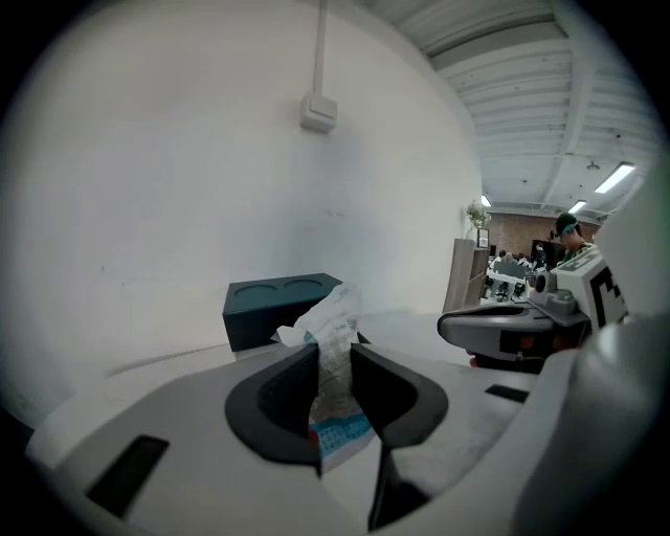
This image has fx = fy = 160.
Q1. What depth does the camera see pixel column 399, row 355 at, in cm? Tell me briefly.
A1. That's 8.6 centimetres.

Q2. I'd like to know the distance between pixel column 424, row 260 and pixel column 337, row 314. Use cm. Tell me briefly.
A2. The distance is about 73.2 centimetres.

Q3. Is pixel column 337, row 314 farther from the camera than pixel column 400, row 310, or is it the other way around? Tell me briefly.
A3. Probably pixel column 400, row 310.

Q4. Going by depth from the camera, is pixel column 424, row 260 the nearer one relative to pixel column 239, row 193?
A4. no

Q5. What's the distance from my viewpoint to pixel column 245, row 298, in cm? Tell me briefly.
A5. Maybe 24.5 centimetres.

